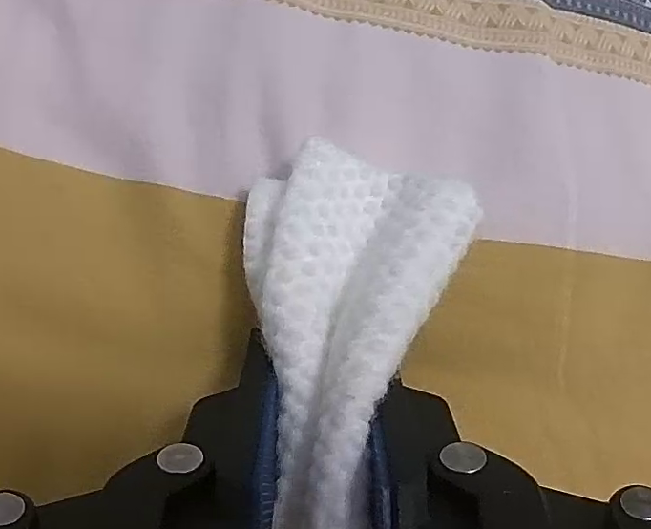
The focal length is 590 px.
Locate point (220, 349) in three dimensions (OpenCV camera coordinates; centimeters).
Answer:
(-2.3, 1.9, 12.9)

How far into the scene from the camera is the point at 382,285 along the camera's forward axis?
0.115 m

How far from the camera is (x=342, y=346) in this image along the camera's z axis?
110 mm

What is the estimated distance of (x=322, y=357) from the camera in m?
0.111

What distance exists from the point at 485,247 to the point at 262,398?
73mm

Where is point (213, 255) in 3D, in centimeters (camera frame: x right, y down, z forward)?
(-2.6, -0.2, 13.5)

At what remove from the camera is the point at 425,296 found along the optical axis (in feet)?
0.377

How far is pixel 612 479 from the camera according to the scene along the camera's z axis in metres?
0.135

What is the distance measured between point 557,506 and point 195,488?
53 millimetres

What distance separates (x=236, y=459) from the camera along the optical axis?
0.287 ft

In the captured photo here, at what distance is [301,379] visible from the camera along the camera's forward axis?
0.354 ft

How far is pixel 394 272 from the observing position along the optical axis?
0.116m
